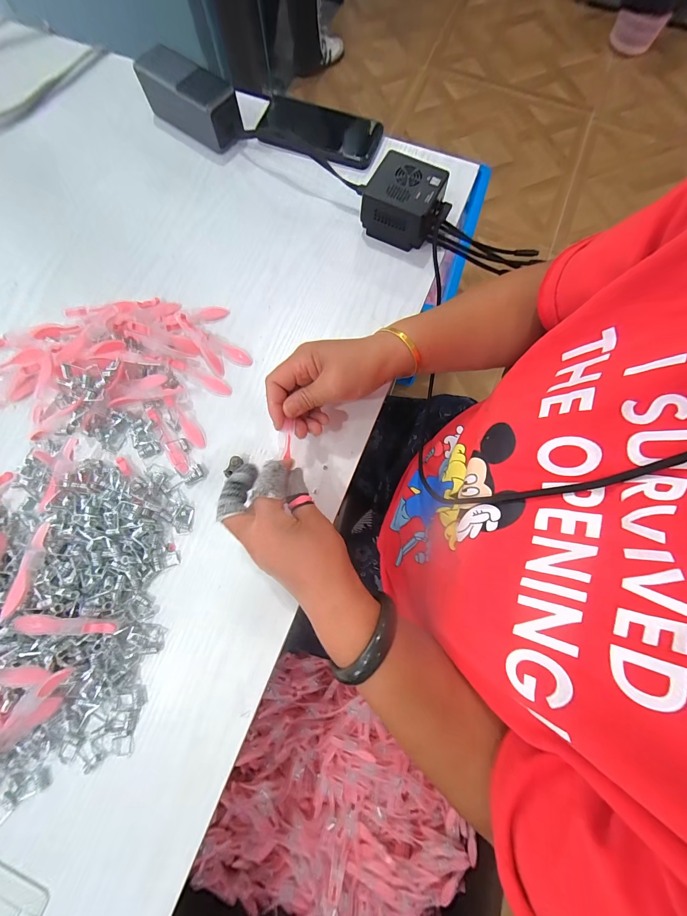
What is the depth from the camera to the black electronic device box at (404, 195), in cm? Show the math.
Opposite edges: (417, 159), (385, 243)
Actual size parallel to the image plane ~ 10.8 cm
Size in pixels = sqrt((417 - 385)**2 + (243 - 159)**2) = 90 px
Focal length ~ 330 px
Distance from the camera = focal length * actual size / size in pixels = 330 * 10.8 / 90 = 39.6 cm
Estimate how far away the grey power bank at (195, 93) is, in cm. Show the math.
Opposite edges: (133, 64), (244, 132)
Actual size parallel to the image plane ~ 17.1 cm
Size in pixels = sqrt((244 - 133)**2 + (132 - 64)**2) = 130 px
Distance from the camera = focal length * actual size / size in pixels = 330 * 17.1 / 130 = 43.4 cm
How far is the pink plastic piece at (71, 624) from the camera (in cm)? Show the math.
Opposite edges: (11, 625), (118, 625)
Actual size parallel to the image plane ~ 9.0 cm
Size in pixels = 118 - 11 = 107 px
Distance from the camera = focal length * actual size / size in pixels = 330 * 9.0 / 107 = 27.8 cm
